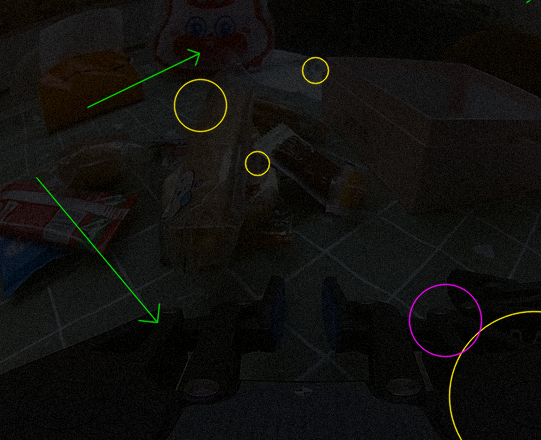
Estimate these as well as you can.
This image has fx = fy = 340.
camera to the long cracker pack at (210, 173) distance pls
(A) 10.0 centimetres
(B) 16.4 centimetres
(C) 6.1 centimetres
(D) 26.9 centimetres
(B)
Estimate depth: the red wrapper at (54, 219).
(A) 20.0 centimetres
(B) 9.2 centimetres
(A)
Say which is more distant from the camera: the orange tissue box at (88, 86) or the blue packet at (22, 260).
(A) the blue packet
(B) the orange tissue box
(B)
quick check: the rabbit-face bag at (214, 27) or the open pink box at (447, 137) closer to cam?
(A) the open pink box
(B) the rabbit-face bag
(A)
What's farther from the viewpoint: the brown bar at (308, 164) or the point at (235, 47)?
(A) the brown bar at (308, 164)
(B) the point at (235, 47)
(B)
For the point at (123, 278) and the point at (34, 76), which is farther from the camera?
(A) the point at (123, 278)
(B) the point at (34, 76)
(B)
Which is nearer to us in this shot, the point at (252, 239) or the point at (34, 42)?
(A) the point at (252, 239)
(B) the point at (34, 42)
(A)
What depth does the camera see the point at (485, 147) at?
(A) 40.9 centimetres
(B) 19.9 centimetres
(B)
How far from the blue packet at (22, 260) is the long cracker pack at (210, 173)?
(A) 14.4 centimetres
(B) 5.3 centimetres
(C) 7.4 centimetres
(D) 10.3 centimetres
(A)
